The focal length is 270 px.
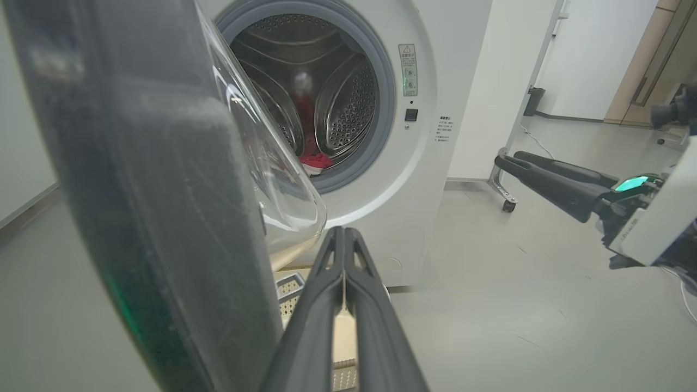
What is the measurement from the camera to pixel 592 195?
8.07 inches

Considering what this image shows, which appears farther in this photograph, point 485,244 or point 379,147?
point 485,244

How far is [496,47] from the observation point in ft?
2.994

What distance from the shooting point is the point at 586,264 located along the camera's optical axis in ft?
2.865

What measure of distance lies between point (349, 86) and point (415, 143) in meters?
0.338

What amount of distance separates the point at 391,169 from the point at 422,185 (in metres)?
0.071

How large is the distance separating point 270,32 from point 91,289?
2.588ft

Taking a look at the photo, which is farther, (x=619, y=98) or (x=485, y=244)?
(x=619, y=98)

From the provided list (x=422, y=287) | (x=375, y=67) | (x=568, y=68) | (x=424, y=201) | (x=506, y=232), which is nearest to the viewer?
(x=375, y=67)

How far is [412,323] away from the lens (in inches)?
25.09

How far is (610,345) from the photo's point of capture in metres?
0.619

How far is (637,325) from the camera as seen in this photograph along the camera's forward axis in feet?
2.199

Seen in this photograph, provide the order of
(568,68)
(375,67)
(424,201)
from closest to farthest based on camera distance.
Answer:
(375,67), (424,201), (568,68)

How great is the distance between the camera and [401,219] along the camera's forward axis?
0.569 metres

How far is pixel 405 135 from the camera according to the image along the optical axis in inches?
19.08

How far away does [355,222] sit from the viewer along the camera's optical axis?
1.807 feet

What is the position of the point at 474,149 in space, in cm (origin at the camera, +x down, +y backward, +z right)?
(-26.9, -113.8, 54.9)

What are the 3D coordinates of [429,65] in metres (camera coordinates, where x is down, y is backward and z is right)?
(-0.235, -0.417, 0.130)

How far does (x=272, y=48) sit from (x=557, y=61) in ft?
10.360

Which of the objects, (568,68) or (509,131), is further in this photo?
(568,68)

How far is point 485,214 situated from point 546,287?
1.287 ft

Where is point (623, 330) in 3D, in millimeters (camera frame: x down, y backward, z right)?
(310, -658, 725)

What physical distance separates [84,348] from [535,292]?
1119mm
